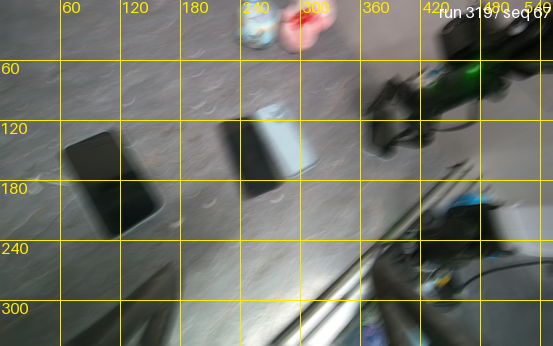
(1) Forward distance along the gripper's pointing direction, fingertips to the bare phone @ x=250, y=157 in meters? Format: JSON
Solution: {"result_m": 0.257}
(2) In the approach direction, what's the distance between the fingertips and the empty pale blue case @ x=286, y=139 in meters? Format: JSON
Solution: {"result_m": 0.312}
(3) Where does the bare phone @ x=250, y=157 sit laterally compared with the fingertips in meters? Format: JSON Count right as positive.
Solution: {"right_m": -0.043}
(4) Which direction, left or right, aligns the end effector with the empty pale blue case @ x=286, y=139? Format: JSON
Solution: {"result": "right"}
